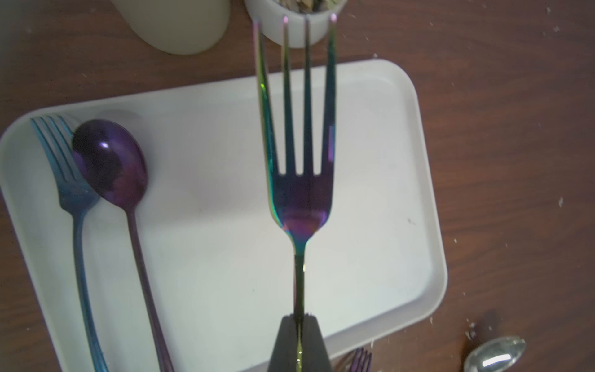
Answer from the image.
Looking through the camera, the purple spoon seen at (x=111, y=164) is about 5.4 in away.
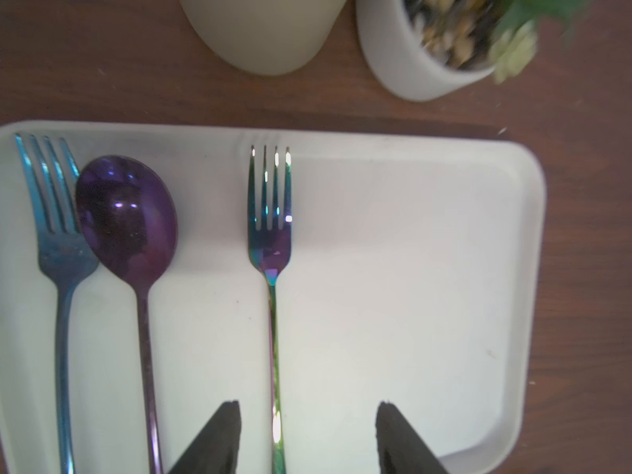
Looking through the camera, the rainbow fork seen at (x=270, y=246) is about 5.8 in away.
